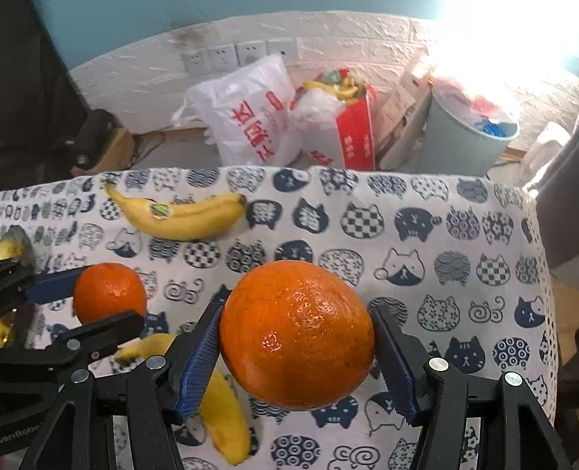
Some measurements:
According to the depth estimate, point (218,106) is 0.617 m from the camera.
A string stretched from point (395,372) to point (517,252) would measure 0.249 m.
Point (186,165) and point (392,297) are 0.819 m apart.
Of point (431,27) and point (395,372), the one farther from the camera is point (431,27).
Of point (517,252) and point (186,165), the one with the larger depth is point (186,165).
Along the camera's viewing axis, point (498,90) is 0.428 m out.
